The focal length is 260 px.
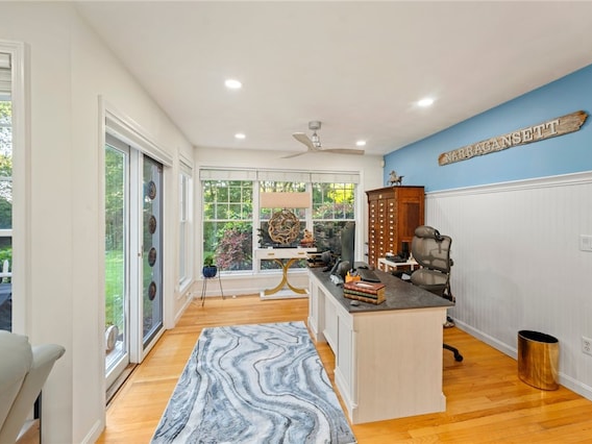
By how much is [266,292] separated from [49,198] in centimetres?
355

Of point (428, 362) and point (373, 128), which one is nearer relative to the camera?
point (428, 362)

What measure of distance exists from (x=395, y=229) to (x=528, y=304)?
177cm

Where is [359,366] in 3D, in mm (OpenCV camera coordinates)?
(435, 982, 1767)

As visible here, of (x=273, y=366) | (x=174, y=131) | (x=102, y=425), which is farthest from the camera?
(x=174, y=131)

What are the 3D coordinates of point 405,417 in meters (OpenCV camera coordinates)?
(0.78, 1.37, 1.81)

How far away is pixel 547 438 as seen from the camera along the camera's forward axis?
1.60 meters

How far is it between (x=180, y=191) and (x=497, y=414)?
4.22m

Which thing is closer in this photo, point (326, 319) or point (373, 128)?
point (326, 319)

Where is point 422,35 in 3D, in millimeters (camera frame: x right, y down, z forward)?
(813, -1188, 1638)

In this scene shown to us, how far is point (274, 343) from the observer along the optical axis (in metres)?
2.87

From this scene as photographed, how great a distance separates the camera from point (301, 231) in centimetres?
502

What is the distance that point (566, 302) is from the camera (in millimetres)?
2087

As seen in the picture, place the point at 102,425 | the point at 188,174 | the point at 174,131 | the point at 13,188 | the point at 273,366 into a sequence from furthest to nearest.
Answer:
the point at 188,174 → the point at 174,131 → the point at 273,366 → the point at 102,425 → the point at 13,188

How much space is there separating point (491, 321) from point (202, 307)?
149 inches

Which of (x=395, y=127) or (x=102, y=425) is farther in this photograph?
(x=395, y=127)

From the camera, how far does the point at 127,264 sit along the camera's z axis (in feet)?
8.52

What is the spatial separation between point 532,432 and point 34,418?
9.44 ft

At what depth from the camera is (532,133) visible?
92.1 inches

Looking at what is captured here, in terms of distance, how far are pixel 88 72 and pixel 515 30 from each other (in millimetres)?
2635

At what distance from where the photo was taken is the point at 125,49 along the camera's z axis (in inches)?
73.7

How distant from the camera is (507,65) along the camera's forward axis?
1948mm

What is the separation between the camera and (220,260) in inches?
184
